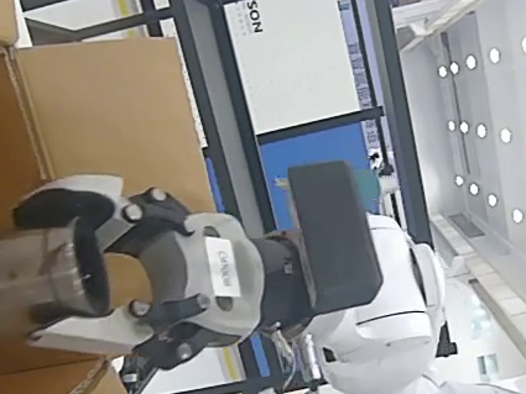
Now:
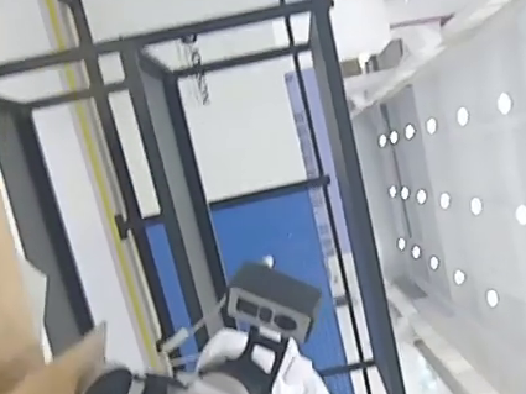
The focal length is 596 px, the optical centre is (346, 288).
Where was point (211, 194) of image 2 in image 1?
[259, 126]
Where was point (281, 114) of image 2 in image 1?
[334, 43]
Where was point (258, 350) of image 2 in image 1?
moved
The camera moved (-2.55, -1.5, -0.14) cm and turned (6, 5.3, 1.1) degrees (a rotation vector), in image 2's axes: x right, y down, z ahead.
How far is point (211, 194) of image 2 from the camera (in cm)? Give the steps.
Same point in image 1: (259, 126)
Lens distortion: small
Without the rotation = (259, 126) rotated by (-6, -5.3, -1.1) degrees = (202, 191)
Shift in x = 202 − 211 = -9 px, too small to triangulate
Depth ≈ 314.0 cm
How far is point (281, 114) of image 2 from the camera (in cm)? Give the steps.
Same point in image 1: (334, 43)
Lens distortion: small
Without the rotation = (334, 43) rotated by (-6, -5.3, -1.1) degrees = (276, 113)
Shift in x = 276 − 281 = -5 px, too small to triangulate
Depth ≈ 305.9 cm
